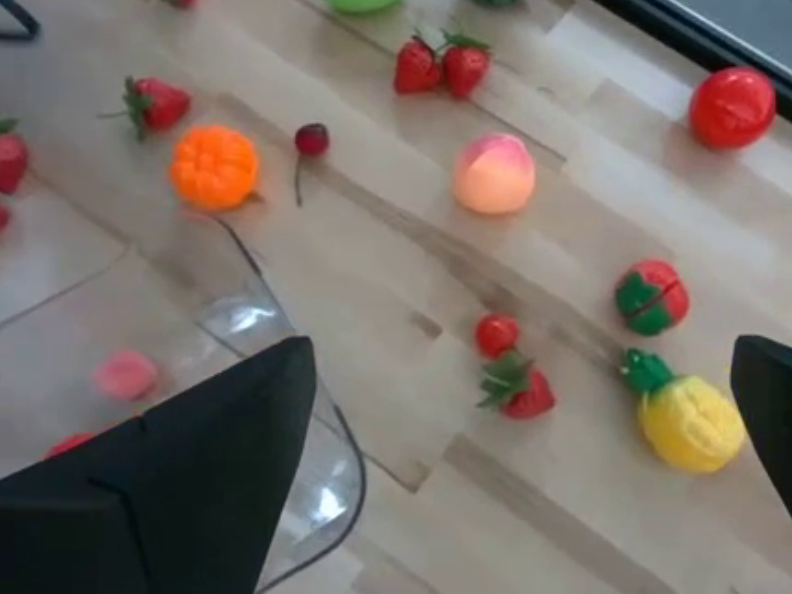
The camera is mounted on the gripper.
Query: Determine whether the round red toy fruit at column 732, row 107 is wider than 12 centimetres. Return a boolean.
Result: false
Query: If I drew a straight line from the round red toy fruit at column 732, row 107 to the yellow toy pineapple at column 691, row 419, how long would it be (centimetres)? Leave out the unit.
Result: 21
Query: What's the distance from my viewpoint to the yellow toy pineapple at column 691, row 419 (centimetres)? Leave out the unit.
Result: 32
